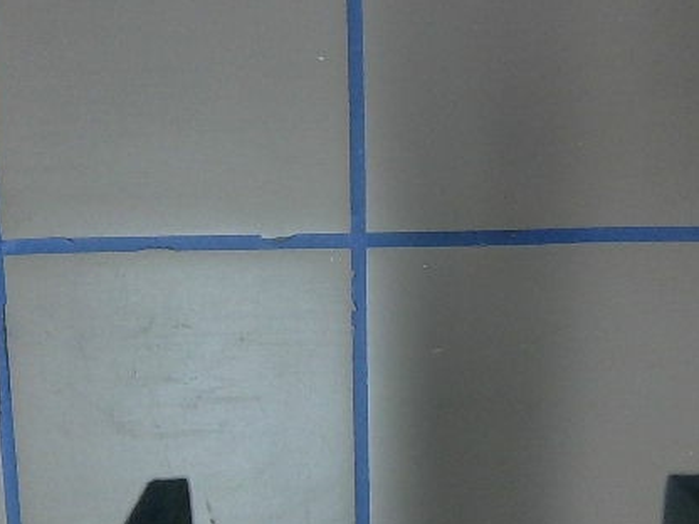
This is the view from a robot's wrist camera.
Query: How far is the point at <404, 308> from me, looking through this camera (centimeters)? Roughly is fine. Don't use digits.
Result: fifty-one centimetres
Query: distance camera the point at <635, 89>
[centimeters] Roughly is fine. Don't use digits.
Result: fifty centimetres
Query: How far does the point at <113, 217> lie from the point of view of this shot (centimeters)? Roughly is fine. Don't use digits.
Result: fifty-one centimetres
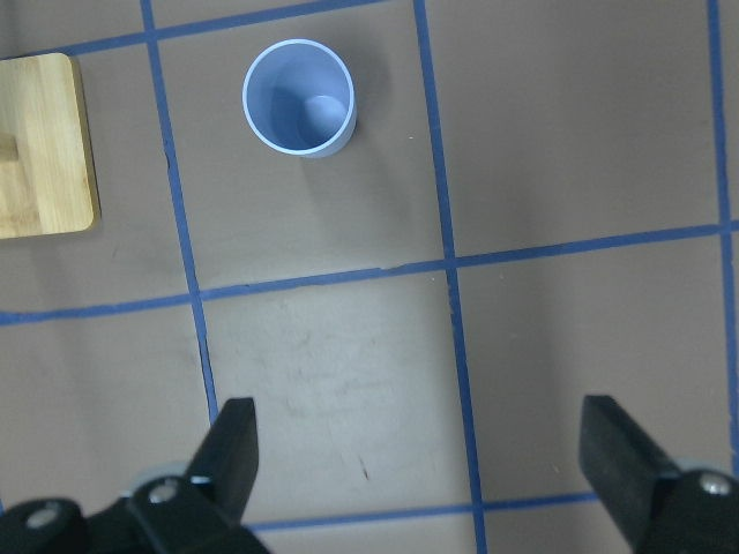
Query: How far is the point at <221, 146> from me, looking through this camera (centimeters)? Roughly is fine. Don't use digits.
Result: forty-eight centimetres
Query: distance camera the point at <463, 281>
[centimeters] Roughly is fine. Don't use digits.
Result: forty-nine centimetres
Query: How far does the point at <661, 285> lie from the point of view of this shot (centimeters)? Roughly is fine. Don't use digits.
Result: forty-eight centimetres
